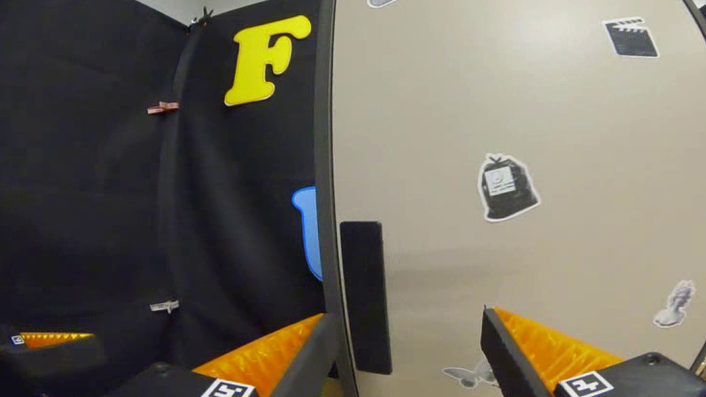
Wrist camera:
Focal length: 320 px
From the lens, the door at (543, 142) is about 0.17 meters away.
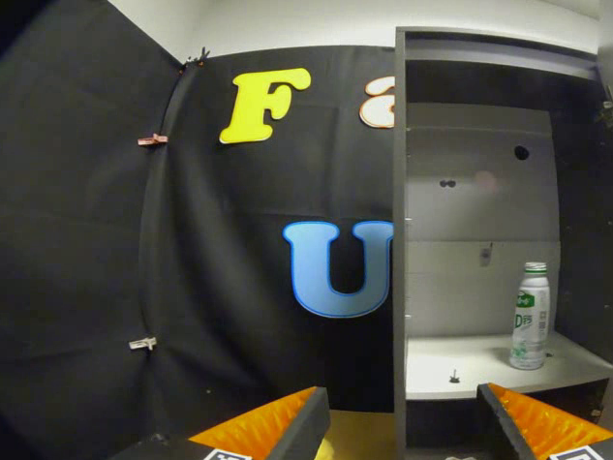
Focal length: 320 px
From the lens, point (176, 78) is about 1.01 meters away.
